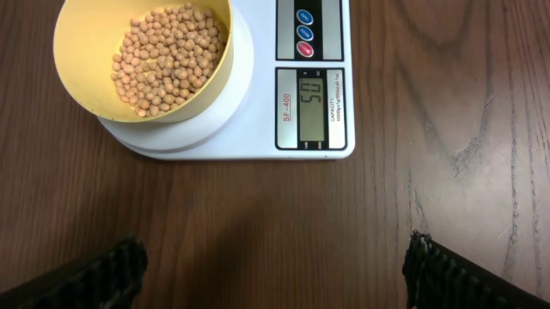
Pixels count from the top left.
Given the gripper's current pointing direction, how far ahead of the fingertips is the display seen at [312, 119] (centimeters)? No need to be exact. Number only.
13

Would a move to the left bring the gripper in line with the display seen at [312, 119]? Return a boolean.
False

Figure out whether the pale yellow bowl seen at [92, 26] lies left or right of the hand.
left

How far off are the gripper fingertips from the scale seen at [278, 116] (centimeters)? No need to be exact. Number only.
14

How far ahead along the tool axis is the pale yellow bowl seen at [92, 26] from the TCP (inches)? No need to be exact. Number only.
6

